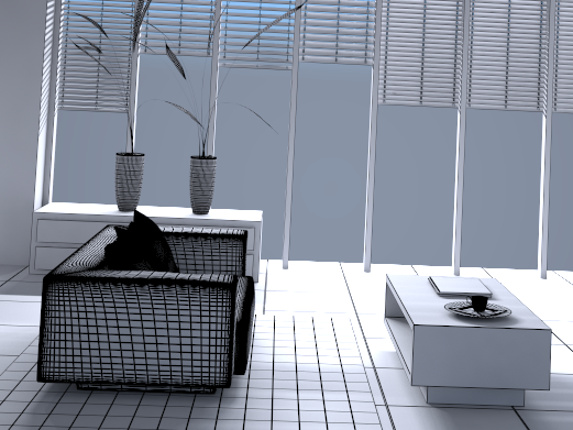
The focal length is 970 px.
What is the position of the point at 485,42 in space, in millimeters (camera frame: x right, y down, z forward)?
(1651, -1412, 7878)

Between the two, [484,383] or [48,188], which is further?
[48,188]

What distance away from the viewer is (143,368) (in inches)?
184

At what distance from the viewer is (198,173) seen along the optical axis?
24.5 ft

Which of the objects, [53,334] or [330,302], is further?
[330,302]

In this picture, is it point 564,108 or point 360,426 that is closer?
point 360,426

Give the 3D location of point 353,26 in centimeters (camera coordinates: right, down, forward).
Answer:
(55, -153, 784)

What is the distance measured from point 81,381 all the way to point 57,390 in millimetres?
183

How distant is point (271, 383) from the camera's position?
16.5 feet

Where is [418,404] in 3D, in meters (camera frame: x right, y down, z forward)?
(0.63, 0.87, 4.80)

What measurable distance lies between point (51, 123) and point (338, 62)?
235cm

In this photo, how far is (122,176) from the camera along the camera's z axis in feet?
24.5

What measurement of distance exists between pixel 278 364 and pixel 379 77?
10.8 ft

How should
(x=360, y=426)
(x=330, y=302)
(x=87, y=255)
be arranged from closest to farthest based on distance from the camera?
(x=360, y=426), (x=87, y=255), (x=330, y=302)

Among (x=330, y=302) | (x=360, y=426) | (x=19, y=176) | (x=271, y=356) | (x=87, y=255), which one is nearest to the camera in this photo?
(x=360, y=426)

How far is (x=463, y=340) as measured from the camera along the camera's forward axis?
4670 mm

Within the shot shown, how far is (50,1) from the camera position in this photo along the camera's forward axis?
7.50m

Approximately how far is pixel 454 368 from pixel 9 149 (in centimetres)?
427

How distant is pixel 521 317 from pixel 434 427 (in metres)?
0.76

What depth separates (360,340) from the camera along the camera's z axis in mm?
5894

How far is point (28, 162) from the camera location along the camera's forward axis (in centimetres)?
758

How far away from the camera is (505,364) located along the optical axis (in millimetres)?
4686

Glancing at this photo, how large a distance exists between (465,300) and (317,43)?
3.31 metres
